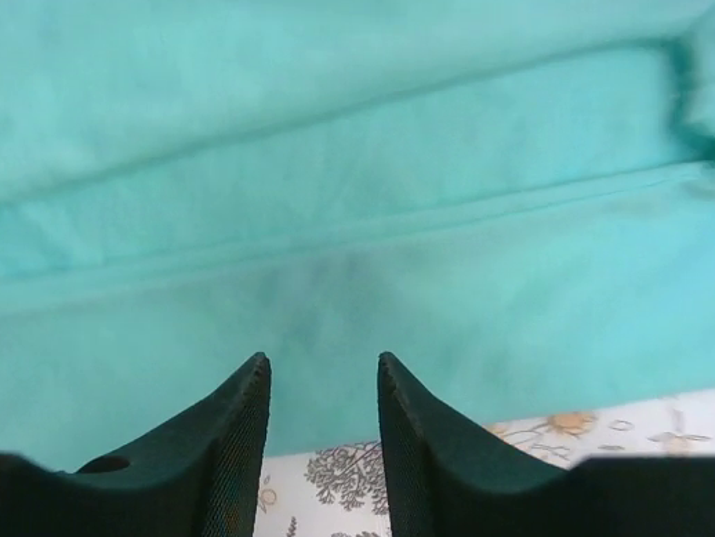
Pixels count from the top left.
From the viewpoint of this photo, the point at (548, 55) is 9.5 inches away.
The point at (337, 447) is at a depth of 9.9 inches.
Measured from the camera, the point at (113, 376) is 10.1 inches away.
